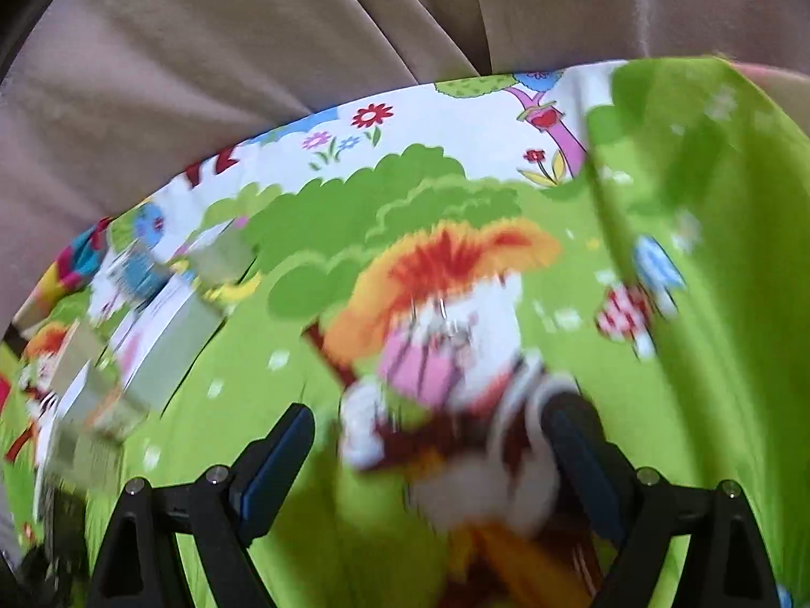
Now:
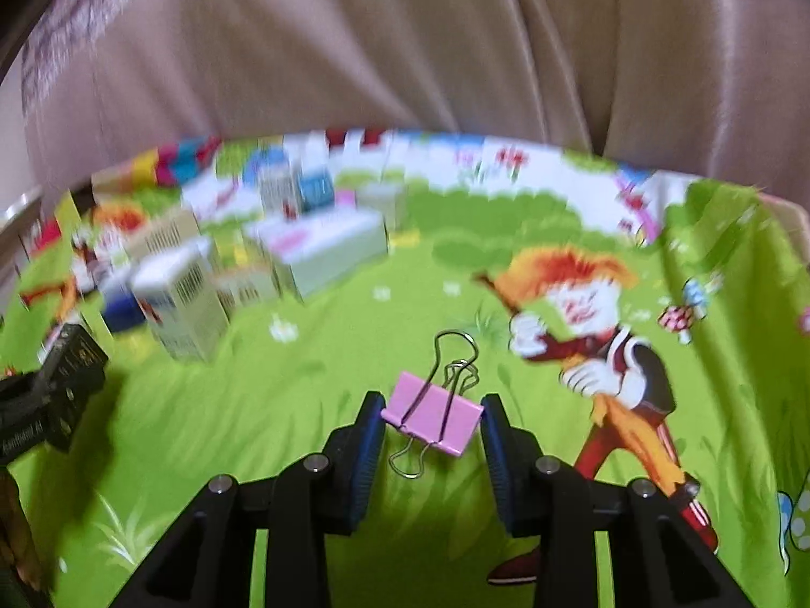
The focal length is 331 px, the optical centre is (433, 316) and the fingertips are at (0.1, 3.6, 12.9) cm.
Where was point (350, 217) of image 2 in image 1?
[172, 297]
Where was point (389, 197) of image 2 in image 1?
[211, 251]
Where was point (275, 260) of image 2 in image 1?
[122, 382]
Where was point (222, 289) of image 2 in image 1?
[100, 427]
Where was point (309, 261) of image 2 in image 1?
[141, 375]
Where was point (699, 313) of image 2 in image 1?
[664, 302]
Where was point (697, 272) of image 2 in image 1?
[653, 217]
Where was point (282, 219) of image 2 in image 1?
[132, 318]
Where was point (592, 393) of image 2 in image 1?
[449, 526]
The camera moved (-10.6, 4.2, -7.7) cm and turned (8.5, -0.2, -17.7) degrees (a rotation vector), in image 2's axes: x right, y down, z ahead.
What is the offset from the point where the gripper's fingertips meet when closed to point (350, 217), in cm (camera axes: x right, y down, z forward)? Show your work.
In image 1: (172, 297)
Lens distortion: too large to triangulate
Depth: about 26.1 cm
Right of the camera: about -7.0 cm
Down from the camera: about -8.3 cm
From the fingertips = (right, down, depth) - fingertips = (-7.0, -8.3, 26.1) - (0.1, 3.6, 12.9) = (-7.1, -11.9, 13.2) cm
Between the fingers? no
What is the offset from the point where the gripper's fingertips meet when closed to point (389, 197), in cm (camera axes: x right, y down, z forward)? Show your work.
In image 1: (211, 251)
Lens distortion: too large to triangulate
Depth: about 29.0 cm
Right of the camera: about -4.1 cm
Down from the camera: about -11.0 cm
From the fingertips = (right, down, depth) - fingertips = (-4.1, -11.0, 29.0) - (0.1, 3.6, 12.9) = (-4.2, -14.6, 16.1) cm
Between the fingers? no
